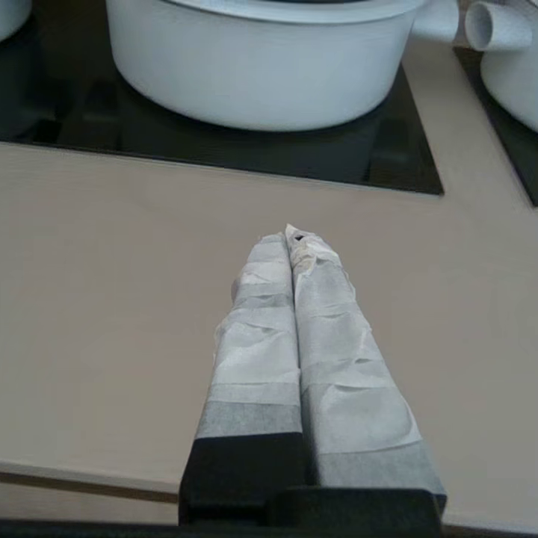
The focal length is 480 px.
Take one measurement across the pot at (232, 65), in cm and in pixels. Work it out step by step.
True size ~ 27.5 cm
Opposite edges: (116, 65), (399, 65)
Size in pixels = 399 - 116 = 283 px
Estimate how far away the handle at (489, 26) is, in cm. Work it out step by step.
True size ~ 6.1 cm
Opposite edges: (464, 26), (530, 26)
Size in pixels = 530 - 464 = 66 px
Depth = focal length * true size / size in pixels = 480 * 6.1 / 66 = 44.4 cm
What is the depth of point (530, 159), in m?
0.470
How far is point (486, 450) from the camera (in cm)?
27.4
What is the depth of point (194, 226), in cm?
36.8
